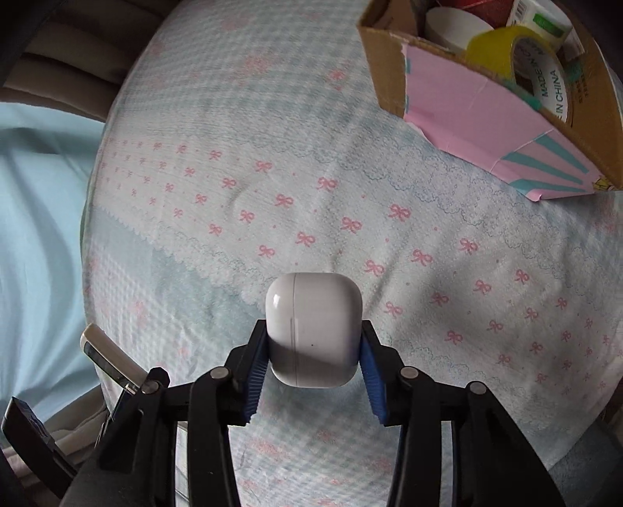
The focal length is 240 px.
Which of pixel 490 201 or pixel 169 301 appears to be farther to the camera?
pixel 169 301

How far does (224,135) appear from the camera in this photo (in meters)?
0.219

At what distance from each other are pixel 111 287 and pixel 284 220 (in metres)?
0.412

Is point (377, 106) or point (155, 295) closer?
point (377, 106)

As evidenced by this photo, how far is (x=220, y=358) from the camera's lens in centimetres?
27.4

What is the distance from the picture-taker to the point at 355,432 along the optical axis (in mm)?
228

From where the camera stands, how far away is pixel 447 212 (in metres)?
0.169

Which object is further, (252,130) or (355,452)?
(355,452)

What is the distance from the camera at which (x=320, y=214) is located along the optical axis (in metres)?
0.204

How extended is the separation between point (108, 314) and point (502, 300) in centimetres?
66.3

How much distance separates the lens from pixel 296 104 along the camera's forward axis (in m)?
0.190

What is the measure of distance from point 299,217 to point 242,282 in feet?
0.303

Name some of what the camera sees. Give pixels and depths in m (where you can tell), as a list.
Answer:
- earbud case (314, 330): 0.102 m
- cardboard box (389, 70)
- tape roll (545, 74)

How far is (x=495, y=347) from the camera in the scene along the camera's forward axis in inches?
6.49

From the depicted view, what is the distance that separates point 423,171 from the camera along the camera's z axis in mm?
169

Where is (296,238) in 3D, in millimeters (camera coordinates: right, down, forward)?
(-14, -26, 214)

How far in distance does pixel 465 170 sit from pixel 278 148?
16.8 cm

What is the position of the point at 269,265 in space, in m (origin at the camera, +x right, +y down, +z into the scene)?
(-0.041, -0.001, 0.229)
